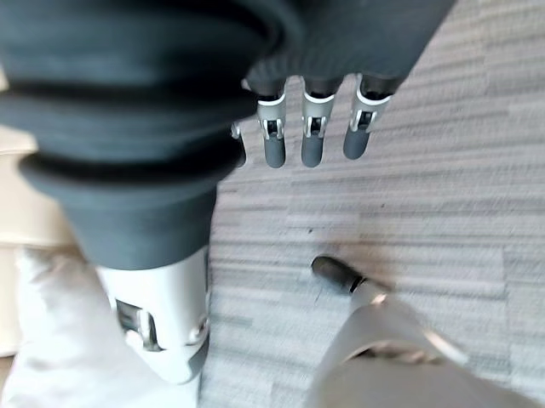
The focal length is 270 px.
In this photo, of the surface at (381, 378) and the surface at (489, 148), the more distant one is the surface at (489, 148).
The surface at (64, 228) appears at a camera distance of 57 cm.
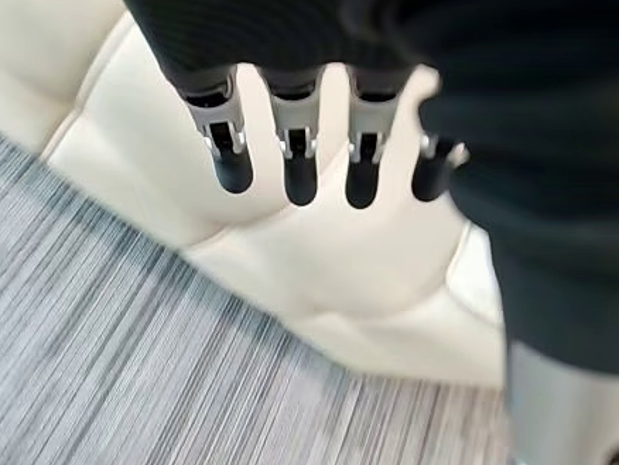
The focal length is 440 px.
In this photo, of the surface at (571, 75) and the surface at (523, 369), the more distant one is the surface at (523, 369).
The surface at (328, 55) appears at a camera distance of 9 cm.
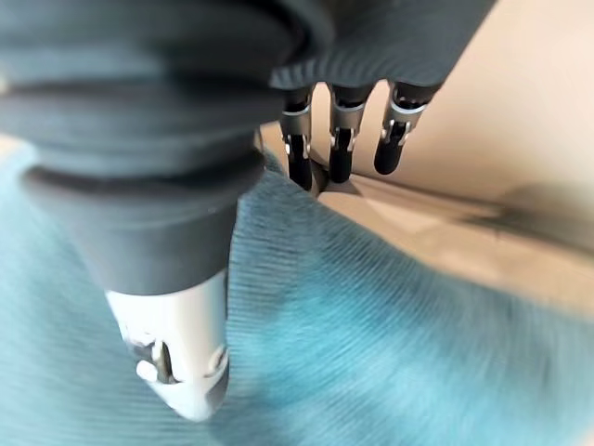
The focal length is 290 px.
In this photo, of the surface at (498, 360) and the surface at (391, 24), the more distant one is the surface at (498, 360).
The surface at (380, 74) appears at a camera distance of 8 cm.
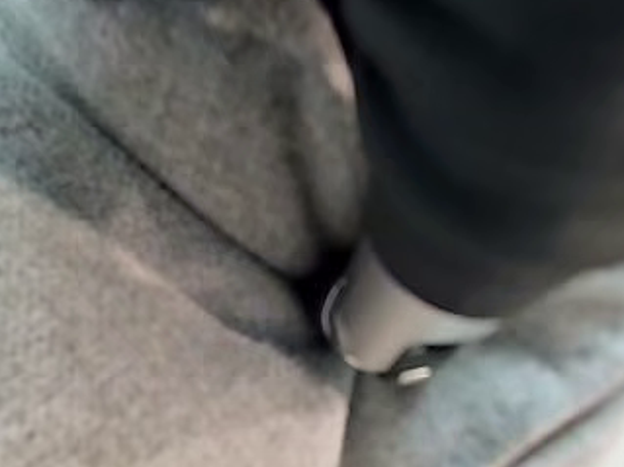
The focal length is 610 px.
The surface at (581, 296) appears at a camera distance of 10 cm.
